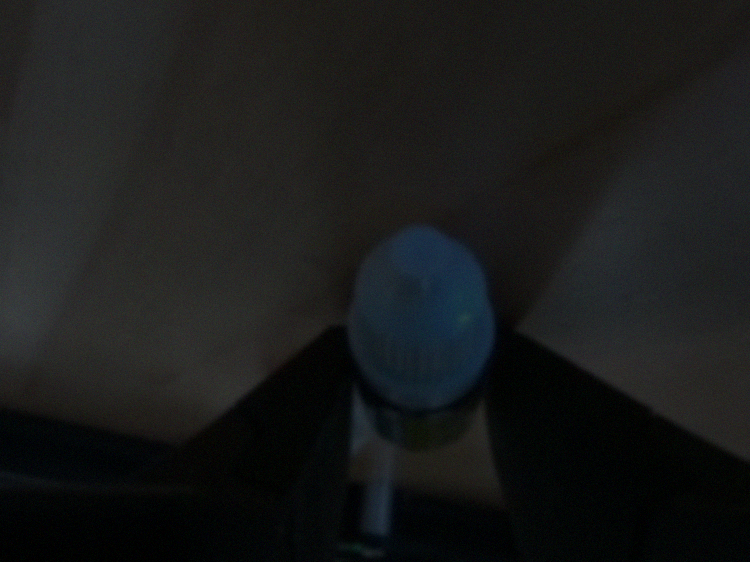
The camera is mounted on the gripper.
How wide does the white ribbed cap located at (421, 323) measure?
19 mm.

